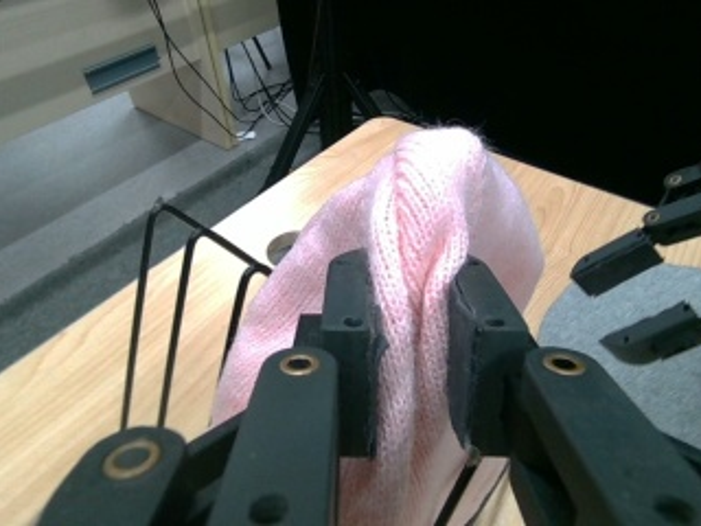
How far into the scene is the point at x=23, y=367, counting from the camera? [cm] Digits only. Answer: 35.4
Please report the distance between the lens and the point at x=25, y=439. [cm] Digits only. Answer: 31.3
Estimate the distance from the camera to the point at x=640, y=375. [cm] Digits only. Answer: 32.4
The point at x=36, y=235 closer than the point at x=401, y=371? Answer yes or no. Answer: No.
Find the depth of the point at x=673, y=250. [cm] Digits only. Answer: 41.7
